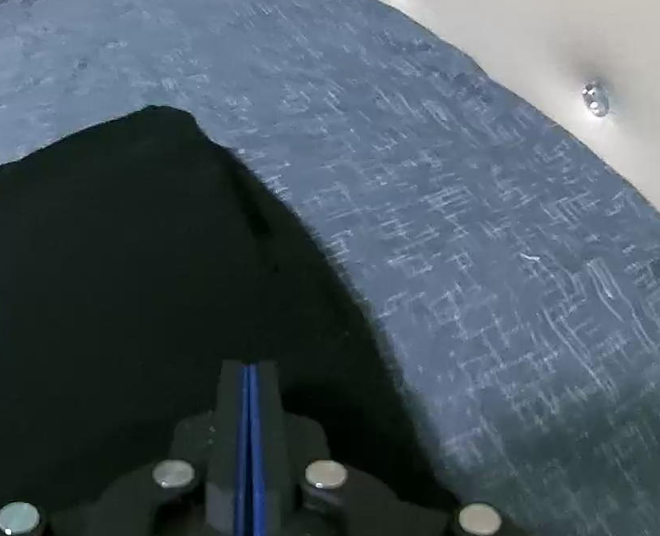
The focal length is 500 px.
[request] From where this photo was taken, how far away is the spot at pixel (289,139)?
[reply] approximately 285 millimetres
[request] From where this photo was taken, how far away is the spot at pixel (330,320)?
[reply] approximately 168 millimetres
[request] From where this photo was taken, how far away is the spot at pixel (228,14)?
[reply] approximately 399 millimetres
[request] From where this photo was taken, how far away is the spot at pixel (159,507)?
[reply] approximately 68 millimetres
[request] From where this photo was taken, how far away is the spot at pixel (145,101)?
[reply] approximately 340 millimetres
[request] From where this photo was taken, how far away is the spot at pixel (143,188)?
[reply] approximately 205 millimetres
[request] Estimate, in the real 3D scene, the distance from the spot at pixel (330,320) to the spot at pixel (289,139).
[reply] approximately 152 millimetres
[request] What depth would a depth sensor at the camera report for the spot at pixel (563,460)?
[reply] approximately 159 millimetres
